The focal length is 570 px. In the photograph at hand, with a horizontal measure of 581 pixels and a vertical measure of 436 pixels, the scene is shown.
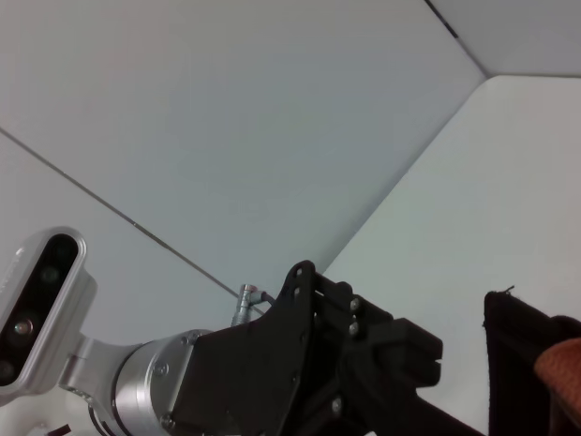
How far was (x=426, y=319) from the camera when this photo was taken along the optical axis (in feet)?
1.73

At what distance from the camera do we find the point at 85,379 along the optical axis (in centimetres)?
24.1

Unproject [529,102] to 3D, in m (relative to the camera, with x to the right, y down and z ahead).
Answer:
(0.259, -0.125, 0.618)

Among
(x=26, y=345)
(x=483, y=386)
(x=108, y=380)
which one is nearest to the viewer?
(x=26, y=345)

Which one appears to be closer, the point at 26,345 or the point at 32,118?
the point at 26,345

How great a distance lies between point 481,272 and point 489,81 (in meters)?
0.30

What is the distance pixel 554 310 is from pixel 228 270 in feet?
1.19

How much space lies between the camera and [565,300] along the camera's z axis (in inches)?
17.06

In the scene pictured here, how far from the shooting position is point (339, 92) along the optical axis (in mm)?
659

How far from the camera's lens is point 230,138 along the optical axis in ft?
2.06

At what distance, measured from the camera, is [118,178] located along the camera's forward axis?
23.55 inches

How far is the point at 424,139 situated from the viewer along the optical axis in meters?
0.72

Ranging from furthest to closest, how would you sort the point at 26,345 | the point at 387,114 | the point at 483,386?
the point at 387,114
the point at 483,386
the point at 26,345

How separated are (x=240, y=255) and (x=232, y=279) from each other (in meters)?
0.03

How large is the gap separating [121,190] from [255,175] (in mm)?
147

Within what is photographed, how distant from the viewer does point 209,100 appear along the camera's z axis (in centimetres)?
60.9

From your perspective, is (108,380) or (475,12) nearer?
(108,380)

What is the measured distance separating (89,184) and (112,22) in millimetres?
162

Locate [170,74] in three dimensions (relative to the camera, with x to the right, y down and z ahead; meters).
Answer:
(-0.124, -0.148, 0.588)

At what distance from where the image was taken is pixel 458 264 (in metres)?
0.54

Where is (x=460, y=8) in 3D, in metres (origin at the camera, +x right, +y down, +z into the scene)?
(0.193, -0.237, 0.649)

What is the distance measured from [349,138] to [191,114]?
19.1cm
